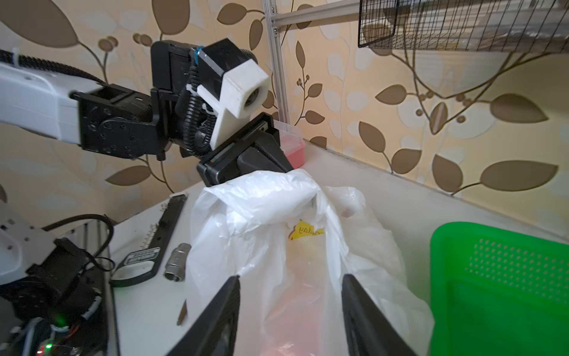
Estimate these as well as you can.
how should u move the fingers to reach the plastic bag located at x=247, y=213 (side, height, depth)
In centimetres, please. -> 3.0 cm left, then 0.2 cm up, then 5.2 cm forward
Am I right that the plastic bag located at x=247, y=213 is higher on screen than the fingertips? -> Yes
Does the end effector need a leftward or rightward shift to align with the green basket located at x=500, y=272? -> Right
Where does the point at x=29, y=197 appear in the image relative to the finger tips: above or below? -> Above
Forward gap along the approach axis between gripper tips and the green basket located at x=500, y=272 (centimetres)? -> 16.6 cm
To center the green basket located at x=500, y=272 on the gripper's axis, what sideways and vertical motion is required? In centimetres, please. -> 34.7 cm right, then 19.4 cm down
